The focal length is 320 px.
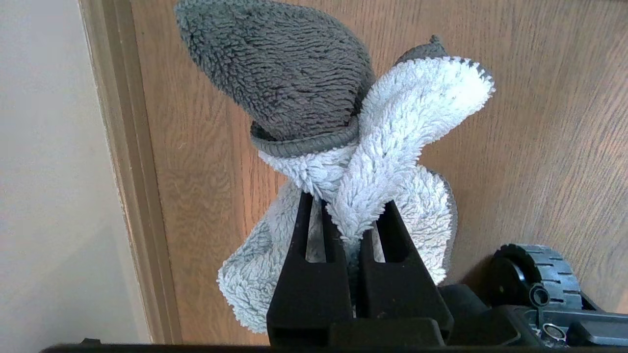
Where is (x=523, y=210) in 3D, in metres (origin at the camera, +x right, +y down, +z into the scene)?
(0.339, 0.045, 0.515)

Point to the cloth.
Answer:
(392, 122)

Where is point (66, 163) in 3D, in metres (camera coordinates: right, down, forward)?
(-0.259, -0.020, 0.334)

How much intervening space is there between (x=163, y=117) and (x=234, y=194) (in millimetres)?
152

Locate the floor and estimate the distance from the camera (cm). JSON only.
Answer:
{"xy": [539, 122], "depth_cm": 45.6}

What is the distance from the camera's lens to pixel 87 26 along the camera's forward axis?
34.1 centimetres

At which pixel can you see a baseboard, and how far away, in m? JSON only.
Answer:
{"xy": [133, 171], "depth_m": 0.427}

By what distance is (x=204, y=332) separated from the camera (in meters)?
0.640

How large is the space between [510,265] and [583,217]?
162 mm

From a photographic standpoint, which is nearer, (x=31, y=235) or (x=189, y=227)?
(x=31, y=235)

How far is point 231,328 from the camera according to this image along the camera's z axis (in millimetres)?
635

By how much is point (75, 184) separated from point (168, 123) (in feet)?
0.487

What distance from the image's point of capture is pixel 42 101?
298 millimetres

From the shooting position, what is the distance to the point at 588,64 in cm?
42.2

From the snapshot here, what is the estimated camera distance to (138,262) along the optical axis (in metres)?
0.478

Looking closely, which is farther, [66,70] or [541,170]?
[541,170]

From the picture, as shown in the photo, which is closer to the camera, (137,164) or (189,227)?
(137,164)

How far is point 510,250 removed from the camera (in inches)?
19.71

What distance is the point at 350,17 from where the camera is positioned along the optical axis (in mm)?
408

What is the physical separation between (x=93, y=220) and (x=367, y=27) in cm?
41.7
